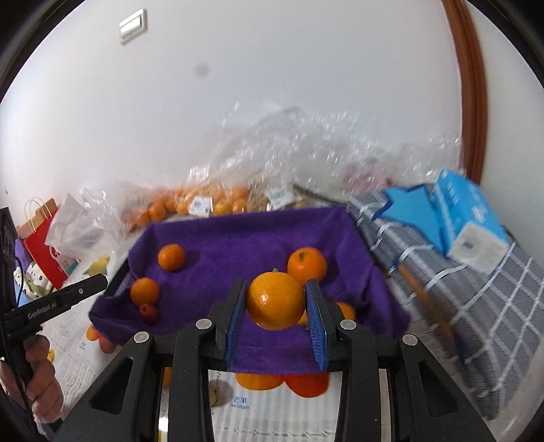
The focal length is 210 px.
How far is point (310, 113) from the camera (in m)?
0.373
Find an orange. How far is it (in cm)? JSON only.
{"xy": [276, 300], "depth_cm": 10.4}
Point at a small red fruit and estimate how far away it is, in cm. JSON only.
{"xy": [148, 312], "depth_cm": 19.3}
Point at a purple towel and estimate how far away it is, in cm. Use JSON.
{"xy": [244, 246], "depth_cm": 29.8}
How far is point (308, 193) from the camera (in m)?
0.344
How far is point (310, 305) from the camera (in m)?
0.100
